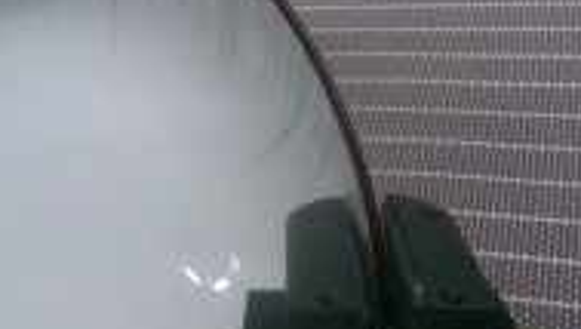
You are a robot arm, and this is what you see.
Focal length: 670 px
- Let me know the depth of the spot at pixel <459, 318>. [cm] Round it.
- Looks like 7 centimetres.
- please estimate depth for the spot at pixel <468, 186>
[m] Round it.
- I'd say 0.20 metres.
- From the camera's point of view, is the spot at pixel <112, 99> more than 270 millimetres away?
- no
